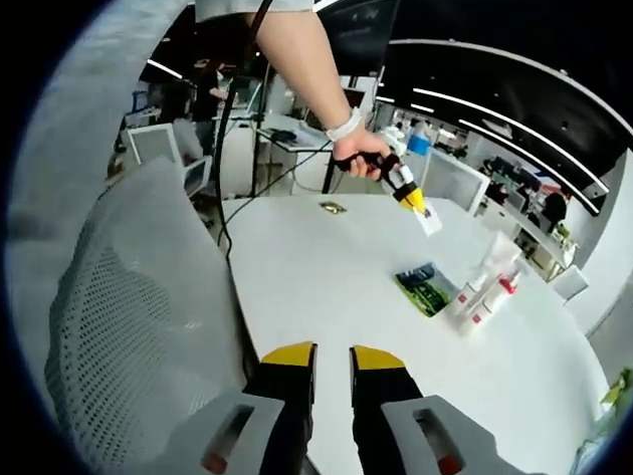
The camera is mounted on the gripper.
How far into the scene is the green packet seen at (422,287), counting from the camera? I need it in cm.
About 37.9 centimetres from the camera.
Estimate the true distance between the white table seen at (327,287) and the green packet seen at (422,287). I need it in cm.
19.7 centimetres or so.
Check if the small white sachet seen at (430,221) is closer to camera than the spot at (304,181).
yes
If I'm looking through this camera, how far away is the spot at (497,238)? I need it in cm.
Roughly 26.8 centimetres.
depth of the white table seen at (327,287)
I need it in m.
0.349 metres.
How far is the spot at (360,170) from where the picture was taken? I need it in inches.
Roughly 14.1 inches.
